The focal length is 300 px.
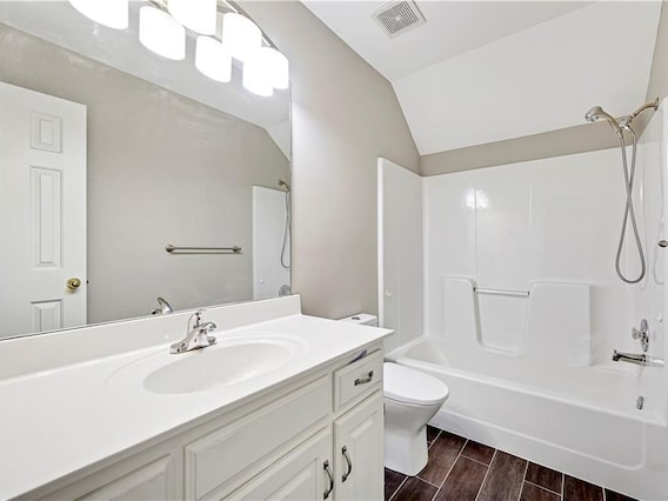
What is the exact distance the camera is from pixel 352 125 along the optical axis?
1922 millimetres

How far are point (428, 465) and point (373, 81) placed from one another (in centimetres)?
245

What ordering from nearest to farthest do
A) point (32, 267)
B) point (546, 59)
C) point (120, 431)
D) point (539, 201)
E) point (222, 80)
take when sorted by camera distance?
point (120, 431), point (32, 267), point (222, 80), point (546, 59), point (539, 201)

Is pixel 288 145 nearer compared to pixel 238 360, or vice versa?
pixel 238 360

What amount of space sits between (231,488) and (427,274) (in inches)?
93.3

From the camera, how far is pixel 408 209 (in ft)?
8.29

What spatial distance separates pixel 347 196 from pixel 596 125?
6.02 ft

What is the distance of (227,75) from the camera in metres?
1.31

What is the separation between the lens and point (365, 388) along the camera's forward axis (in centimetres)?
106

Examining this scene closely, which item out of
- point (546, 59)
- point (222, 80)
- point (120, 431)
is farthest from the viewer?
point (546, 59)

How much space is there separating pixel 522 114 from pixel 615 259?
1.19m

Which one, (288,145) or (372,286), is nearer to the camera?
(288,145)

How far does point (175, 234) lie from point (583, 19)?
2.35 m

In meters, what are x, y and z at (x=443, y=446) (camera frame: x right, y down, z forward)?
(0.67, 1.19, 1.82)

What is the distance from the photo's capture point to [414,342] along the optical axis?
2444mm

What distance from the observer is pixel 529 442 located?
1.66 metres

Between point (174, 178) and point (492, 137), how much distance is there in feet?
7.72

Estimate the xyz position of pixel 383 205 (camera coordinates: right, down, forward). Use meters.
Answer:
(0.36, -0.32, 2.16)

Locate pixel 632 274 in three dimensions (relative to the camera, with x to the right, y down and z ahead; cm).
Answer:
(197, 16, 194)

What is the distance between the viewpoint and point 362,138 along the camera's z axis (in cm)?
201

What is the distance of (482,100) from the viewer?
7.21ft

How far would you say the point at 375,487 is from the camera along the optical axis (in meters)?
1.11

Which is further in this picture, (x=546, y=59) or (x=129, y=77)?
(x=546, y=59)
